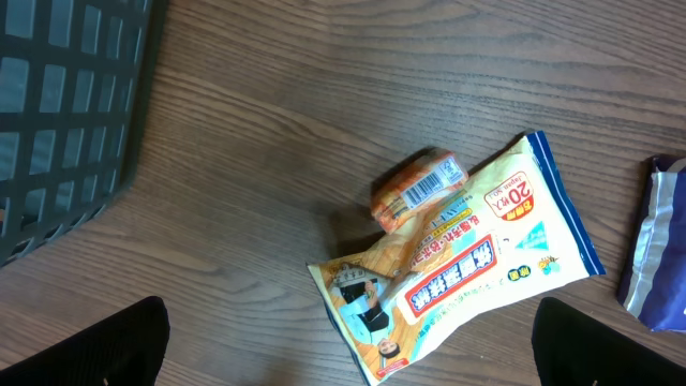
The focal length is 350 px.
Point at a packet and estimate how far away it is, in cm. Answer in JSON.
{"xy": [473, 256], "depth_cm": 27.8}
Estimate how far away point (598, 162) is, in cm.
29.1
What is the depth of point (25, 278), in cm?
35.2
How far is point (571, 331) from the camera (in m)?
0.07
